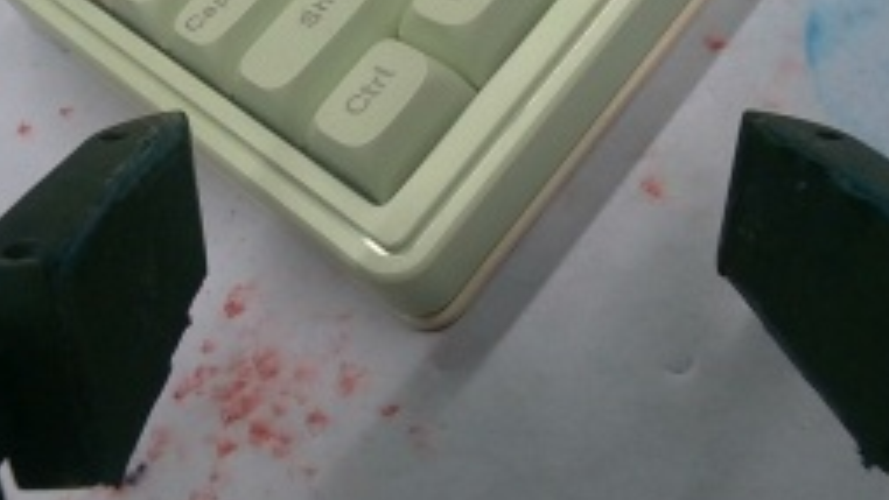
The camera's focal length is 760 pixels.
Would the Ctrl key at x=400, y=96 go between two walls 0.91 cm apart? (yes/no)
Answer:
no
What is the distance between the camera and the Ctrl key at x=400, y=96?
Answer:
11.0 cm
